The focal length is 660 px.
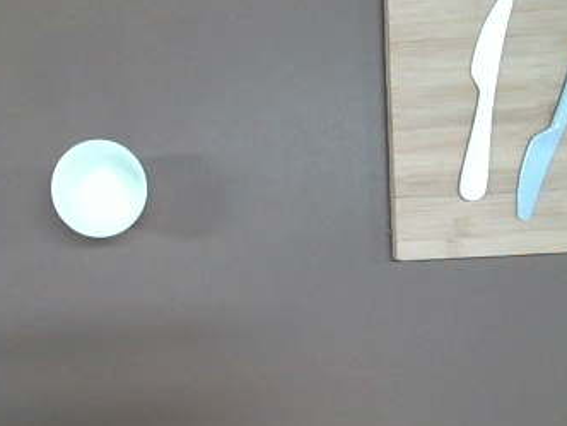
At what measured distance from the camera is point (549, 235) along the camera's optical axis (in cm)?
60.5

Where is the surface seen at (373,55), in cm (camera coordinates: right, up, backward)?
(7.6, 13.6, -60.9)

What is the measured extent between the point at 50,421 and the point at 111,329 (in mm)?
107

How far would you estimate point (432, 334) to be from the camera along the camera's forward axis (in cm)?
60.7

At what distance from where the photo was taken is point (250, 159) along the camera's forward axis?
0.60 meters

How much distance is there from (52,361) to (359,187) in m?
0.32

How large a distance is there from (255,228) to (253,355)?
11.5 cm

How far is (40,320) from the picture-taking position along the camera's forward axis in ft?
1.92

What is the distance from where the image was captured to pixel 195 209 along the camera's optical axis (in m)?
0.60

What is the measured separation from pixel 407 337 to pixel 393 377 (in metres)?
0.04

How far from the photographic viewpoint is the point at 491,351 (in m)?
0.61

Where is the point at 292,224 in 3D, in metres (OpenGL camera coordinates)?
(0.007, -0.012, -0.602)

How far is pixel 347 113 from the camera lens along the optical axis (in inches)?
23.90

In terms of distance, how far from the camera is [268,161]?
0.60m

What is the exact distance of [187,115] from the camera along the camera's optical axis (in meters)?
0.60

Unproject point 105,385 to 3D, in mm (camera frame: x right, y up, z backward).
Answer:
(-165, -160, -586)

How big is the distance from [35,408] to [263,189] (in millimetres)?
294

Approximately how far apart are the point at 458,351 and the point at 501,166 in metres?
0.17
